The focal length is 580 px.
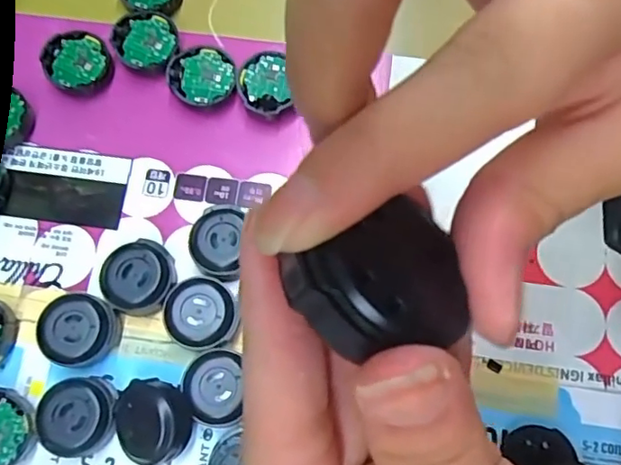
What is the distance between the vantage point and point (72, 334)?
230 mm

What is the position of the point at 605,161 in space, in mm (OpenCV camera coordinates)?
(51, -12, 100)

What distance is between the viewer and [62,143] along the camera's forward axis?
26.5 centimetres

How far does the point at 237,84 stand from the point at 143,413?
145 millimetres

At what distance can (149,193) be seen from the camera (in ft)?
0.850

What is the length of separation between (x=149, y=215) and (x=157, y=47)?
0.078 metres

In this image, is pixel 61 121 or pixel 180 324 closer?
pixel 180 324

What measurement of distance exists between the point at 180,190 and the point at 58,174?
57mm

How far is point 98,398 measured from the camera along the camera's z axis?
22.6cm

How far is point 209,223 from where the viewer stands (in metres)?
0.242

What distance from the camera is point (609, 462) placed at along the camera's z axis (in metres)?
0.223

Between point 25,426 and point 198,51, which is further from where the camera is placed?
point 198,51

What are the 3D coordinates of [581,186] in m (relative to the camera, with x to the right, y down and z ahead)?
(0.047, -0.008, 0.100)

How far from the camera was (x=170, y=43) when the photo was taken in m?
0.267

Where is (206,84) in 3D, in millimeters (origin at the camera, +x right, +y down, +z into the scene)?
(-47, -67, 261)

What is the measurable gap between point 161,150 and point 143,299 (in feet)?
0.233

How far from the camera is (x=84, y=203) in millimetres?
258

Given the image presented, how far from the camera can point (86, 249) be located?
0.826 ft

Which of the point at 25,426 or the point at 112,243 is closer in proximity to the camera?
the point at 25,426

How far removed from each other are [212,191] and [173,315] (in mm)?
60

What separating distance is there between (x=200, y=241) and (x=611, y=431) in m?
0.180
